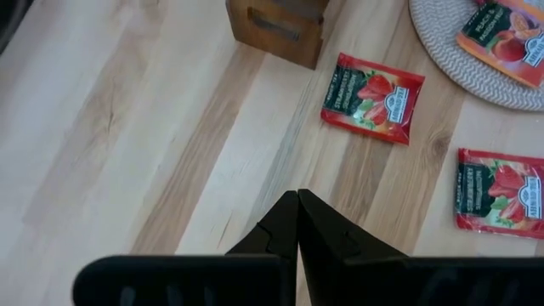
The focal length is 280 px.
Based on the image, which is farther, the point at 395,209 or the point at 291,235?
the point at 395,209

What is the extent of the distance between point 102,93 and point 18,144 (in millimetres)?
84

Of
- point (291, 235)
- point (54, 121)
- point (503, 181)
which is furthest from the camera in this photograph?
point (54, 121)

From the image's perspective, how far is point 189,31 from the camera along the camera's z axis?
25.1 centimetres

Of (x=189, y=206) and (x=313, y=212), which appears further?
(x=189, y=206)

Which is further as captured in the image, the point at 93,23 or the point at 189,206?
the point at 93,23

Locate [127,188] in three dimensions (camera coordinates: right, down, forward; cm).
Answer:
(-12.3, 2.6, 22.9)

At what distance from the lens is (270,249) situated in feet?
0.204

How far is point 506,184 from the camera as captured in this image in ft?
0.717

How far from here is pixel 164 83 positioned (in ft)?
0.799

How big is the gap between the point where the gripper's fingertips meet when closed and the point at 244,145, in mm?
131

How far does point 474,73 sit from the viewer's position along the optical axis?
0.230m

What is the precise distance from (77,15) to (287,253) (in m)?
0.311

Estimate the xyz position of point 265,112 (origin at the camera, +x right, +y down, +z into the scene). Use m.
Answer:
(-0.007, -0.038, 0.237)

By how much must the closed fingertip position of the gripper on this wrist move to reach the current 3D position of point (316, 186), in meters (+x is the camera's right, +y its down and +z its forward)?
(0.025, 0.005, 0.116)

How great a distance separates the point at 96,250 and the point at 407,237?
251 millimetres

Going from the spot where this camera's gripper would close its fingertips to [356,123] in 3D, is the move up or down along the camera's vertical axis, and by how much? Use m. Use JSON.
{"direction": "up", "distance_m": 0.046}

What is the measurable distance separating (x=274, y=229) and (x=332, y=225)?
0.052ft

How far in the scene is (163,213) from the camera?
0.225 meters

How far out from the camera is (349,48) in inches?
9.62

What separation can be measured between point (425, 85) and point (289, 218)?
217 millimetres

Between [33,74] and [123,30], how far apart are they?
9.0cm

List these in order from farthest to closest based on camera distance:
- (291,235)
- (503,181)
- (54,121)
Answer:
(54,121), (503,181), (291,235)

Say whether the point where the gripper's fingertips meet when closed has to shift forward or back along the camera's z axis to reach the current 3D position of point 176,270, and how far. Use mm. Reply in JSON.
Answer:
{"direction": "back", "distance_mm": 75}

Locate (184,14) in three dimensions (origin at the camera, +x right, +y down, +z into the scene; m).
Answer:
(-0.082, -0.132, 0.254)

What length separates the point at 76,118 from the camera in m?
0.240

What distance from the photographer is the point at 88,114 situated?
9.47 inches
